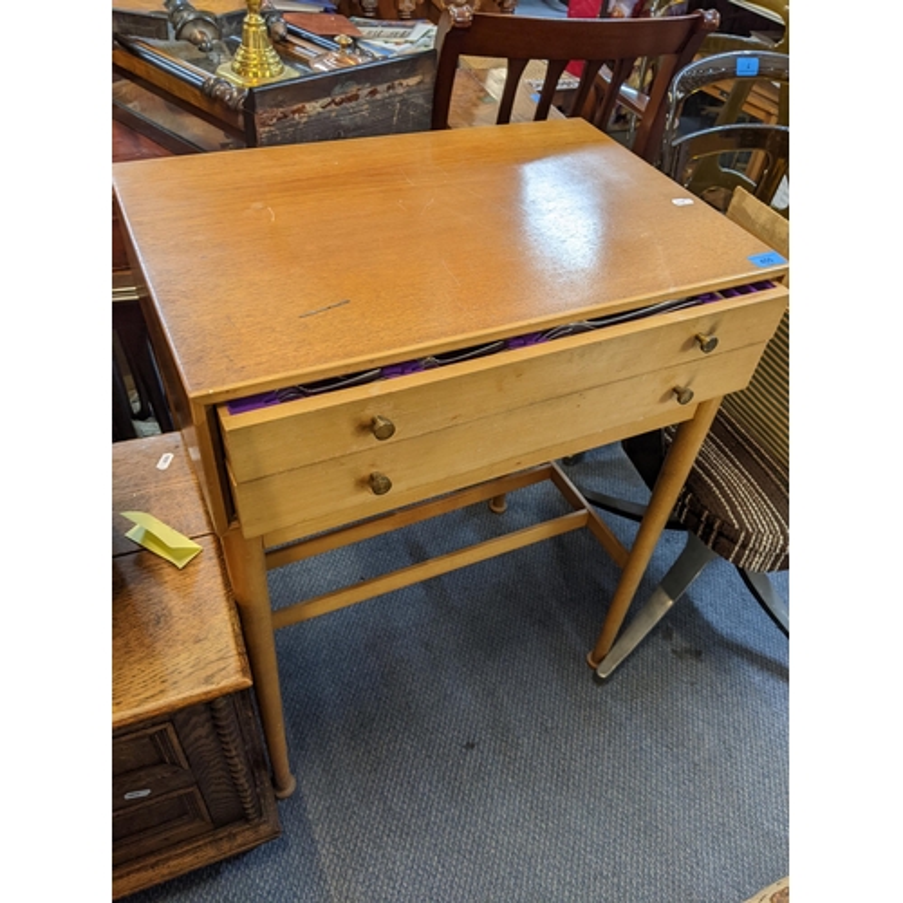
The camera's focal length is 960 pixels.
Guess how far the yellow paper tag near <161, 539> is from the lens. Answer in a sentence.

The camera is 0.98 m from the yellow paper tag near <161, 539>.

Width across the light oak table near <412, 298>, please. Answer in a sentence.

I'd estimate 0.58 m.

Which object is physically larger, the yellow paper tag near <161, 539> or the top drawer near <484, 412>? Tell me briefly.

The top drawer.

How far apart, point to point, are the yellow paper tag near <161, 539> and the top drawer near <484, 412>? Tell me briefly.

Roughly 0.37 m in a straight line.

Tell me the actual length of the bottom drawer near <477, 446>. Tell me briefly.

0.50 m end to end.

Give me the range from the camera to the bottom drawer near <477, 446>. Tell me briefly.

Roughly 0.90 m.

